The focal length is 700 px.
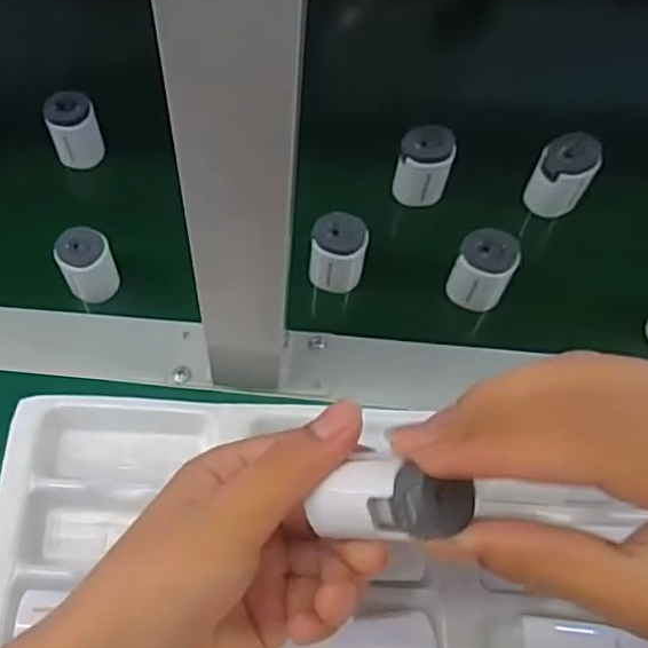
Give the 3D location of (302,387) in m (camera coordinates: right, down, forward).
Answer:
(-0.015, 0.037, 0.381)

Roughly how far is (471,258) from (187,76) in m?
0.229

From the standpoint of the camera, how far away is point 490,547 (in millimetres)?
220

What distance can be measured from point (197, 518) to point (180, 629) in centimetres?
3.8

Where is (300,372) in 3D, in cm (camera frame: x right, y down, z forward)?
(-1.6, 2.9, 38.7)

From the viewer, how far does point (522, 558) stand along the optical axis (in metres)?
0.218

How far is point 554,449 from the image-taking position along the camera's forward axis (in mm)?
195

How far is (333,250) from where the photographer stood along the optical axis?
0.402 metres

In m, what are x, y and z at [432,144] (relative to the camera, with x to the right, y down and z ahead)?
(0.056, -0.098, 0.437)

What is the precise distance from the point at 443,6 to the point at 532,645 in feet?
1.538

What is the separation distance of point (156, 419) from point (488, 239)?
0.201 meters

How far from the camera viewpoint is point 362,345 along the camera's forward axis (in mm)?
398

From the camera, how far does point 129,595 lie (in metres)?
0.214

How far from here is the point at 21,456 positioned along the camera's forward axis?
1.091 ft

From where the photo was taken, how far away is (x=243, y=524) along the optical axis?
0.227 m

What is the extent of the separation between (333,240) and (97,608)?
245mm

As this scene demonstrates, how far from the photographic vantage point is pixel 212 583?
22.0 cm
